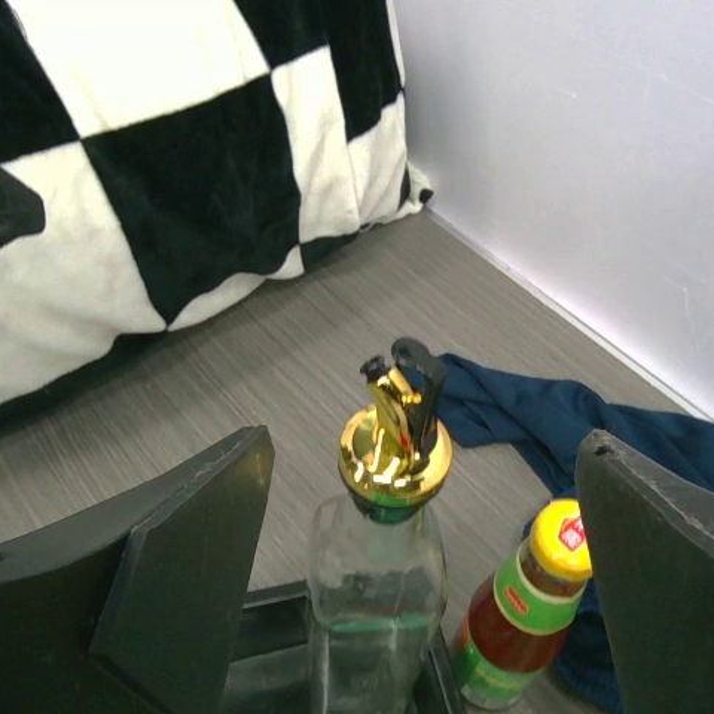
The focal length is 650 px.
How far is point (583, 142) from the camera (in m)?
0.57
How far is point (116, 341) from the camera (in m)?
0.47
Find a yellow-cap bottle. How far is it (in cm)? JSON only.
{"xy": [521, 609], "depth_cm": 29.8}
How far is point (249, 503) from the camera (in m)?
0.14
